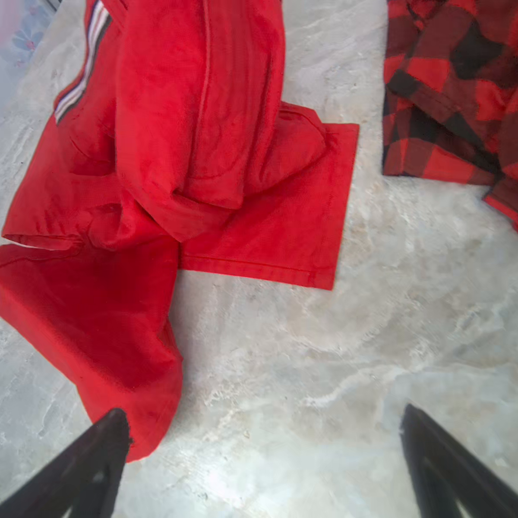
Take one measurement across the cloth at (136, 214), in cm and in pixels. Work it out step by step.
Actual span ≈ 28.3 cm
Edge pixels: (17, 329), (283, 74)
Apparent span = √((283 − 17)² + (329 − 74)²) = 368 px
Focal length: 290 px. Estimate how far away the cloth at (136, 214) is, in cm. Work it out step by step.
Distance = focal length × actual span ÷ apparent span = 290 × 28.3 ÷ 368 = 22.3 cm
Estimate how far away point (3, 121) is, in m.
0.499
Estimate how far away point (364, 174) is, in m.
0.303
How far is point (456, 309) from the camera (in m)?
0.246
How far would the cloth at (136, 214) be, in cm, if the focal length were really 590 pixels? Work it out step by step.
Distance = focal length × actual span ÷ apparent span = 590 × 28.3 ÷ 368 = 45.4 cm
